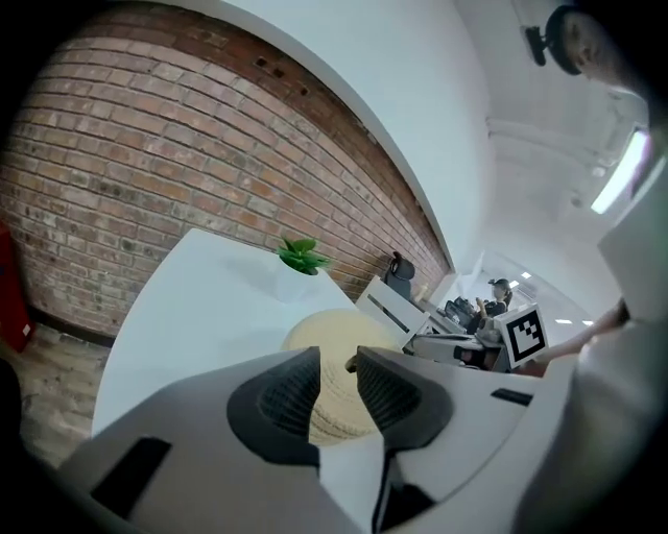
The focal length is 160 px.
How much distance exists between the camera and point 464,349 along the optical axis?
0.164 metres

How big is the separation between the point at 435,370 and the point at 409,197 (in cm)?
114.6

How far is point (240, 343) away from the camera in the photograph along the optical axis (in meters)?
0.220

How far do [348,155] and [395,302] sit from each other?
75.7 cm

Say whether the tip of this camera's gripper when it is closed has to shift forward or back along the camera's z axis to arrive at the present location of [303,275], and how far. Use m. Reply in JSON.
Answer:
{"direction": "forward", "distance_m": 0.243}

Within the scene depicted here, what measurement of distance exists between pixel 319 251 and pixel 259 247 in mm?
302

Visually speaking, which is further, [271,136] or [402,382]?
[271,136]

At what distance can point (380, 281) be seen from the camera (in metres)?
0.876

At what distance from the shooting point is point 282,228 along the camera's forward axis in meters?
0.639

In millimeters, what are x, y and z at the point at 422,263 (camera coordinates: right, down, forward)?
(932, -59, 1586)

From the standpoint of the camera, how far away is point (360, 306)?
0.913 metres

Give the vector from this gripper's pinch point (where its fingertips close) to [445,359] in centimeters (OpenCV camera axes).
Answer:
(14.6, 7.5, 6.9)

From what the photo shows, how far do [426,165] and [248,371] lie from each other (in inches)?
41.63

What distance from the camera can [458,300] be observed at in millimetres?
2038

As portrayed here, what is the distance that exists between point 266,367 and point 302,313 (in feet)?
1.064

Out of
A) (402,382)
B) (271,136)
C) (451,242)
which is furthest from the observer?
(451,242)

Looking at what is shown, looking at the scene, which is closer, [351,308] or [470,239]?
[351,308]

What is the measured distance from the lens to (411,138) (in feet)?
1.900

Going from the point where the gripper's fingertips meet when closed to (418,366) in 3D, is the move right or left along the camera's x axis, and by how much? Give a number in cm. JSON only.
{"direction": "right", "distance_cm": 3.7}

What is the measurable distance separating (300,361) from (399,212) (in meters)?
1.099

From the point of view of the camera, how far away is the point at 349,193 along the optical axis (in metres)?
0.727

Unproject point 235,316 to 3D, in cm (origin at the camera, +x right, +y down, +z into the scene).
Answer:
(-19.0, 9.1, 26.2)

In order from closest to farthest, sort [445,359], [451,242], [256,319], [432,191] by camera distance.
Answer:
[445,359] < [256,319] < [432,191] < [451,242]

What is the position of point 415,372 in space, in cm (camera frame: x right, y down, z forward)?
(4.0, 5.3, 6.6)

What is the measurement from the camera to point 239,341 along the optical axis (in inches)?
8.73

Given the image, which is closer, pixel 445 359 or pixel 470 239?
pixel 445 359

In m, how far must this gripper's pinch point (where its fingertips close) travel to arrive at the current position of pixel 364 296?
0.833
